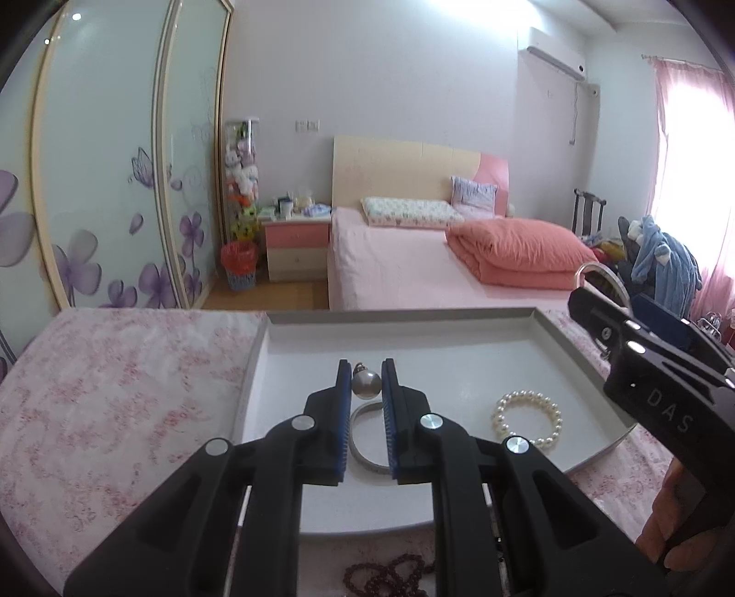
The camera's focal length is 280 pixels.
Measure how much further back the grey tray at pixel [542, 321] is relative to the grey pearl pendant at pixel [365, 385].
Roughly 0.6 ft
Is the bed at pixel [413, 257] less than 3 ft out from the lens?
No
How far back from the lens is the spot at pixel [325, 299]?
Roughly 5.8 ft
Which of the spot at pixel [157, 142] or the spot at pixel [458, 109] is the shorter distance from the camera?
The spot at pixel [157, 142]
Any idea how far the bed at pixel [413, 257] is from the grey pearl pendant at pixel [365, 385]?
Roughly 4.1 ft
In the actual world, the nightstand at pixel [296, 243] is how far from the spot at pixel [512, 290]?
Roughly 4.4 ft
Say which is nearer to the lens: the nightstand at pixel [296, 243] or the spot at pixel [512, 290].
The spot at pixel [512, 290]
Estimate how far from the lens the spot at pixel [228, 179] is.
Roughly 5.5 ft
